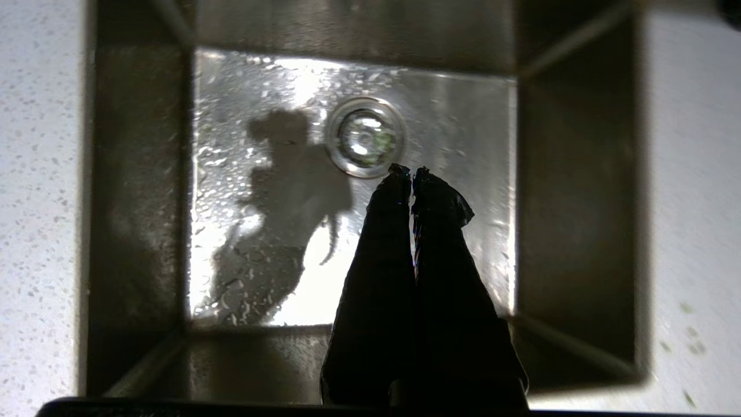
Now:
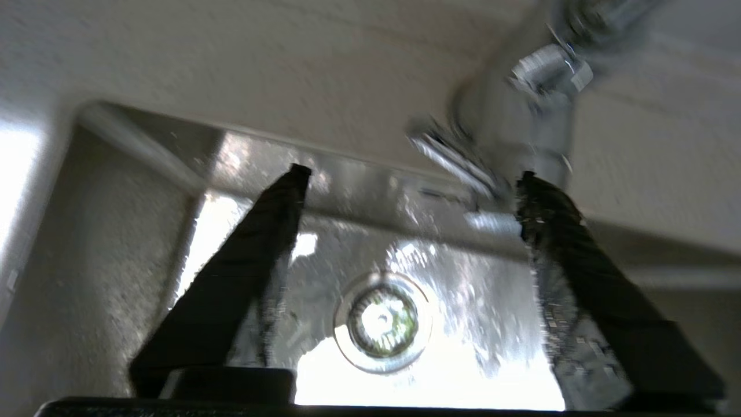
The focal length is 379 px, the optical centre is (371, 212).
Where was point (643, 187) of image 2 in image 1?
out of view
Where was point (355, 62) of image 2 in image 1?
out of view
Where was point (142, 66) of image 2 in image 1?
out of view
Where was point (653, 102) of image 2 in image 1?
out of view
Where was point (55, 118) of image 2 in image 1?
out of view
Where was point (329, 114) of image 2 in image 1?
out of view
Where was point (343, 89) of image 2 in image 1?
out of view
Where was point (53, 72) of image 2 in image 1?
out of view
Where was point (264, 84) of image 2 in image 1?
out of view
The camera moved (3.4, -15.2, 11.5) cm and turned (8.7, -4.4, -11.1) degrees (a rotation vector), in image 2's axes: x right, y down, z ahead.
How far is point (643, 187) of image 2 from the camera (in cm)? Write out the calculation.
Match in image 1: out of view, so can't triangulate
Depth: about 28.1 cm
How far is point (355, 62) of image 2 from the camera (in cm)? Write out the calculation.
Match in image 1: out of view, so can't triangulate
Depth: about 26.8 cm
